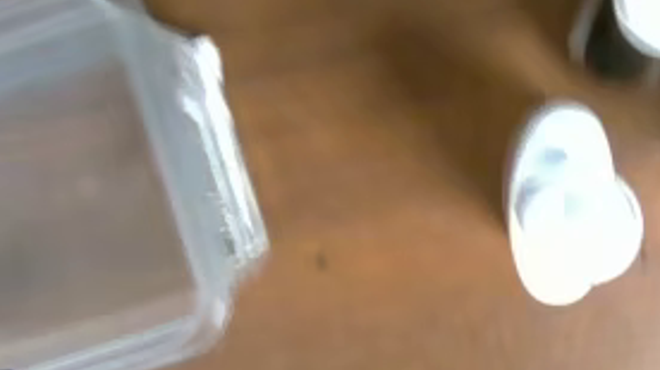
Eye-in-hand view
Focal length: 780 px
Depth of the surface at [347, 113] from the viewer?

34.4 cm

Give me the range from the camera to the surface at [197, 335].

36.8 cm

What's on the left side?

A clear plastic container

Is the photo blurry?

Yes, the photo is blurry.

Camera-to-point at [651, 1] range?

21.2 cm

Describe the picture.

A blurry view of a brown wooden-looking surface with a clear plastic container on the left, a rounded white object on the right, and part of a black and white object in the top right corner.

